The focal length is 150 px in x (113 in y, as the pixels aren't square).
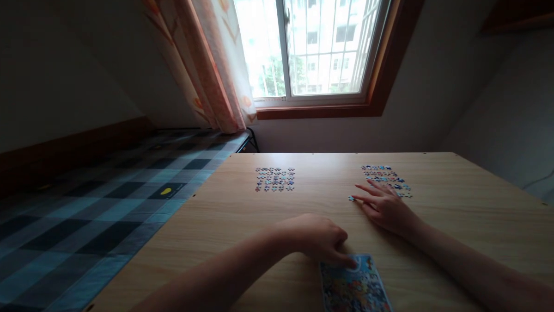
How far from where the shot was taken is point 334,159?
0.55m

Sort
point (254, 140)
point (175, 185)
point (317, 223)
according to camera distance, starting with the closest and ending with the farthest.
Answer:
point (317, 223)
point (175, 185)
point (254, 140)

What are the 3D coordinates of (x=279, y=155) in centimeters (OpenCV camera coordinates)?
(1.5, 0.0, 63.0)

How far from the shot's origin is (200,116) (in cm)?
113.5

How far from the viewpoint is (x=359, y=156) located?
0.55 m

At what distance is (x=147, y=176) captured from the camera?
2.623 feet

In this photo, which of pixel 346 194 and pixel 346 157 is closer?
pixel 346 194

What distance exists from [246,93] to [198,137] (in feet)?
1.78

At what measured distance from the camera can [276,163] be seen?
57.0cm

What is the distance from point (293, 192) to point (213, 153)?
697 mm

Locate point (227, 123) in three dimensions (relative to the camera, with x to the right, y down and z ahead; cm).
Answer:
(-33.2, -29.7, 104.7)

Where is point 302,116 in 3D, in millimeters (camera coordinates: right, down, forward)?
(196, -400, 1099)

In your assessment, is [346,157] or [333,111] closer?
[346,157]

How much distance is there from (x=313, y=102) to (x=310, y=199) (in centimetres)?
102.5

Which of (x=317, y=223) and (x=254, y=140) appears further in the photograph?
(x=254, y=140)

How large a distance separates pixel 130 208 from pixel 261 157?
0.53 metres

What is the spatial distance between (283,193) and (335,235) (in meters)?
0.20

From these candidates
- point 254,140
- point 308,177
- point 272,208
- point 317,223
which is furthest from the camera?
point 254,140

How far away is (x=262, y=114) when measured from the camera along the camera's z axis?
3.737 ft

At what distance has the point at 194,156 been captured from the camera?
36.73 inches

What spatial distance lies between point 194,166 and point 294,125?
776 mm

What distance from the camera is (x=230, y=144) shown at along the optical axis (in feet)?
3.42

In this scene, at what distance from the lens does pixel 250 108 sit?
3.636ft
